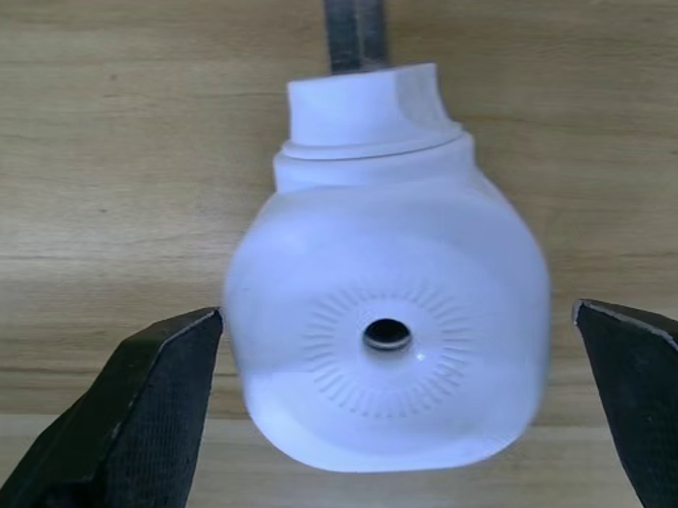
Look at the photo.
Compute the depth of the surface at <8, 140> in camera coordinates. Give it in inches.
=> Around 4.4 in.
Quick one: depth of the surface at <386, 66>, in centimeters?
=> Around 9.7 cm.
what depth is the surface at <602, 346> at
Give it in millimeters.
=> Around 90 mm.
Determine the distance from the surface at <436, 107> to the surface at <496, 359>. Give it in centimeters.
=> Around 4.3 cm.
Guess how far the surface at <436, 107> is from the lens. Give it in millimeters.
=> Around 85 mm.
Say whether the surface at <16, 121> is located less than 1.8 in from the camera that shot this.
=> No.
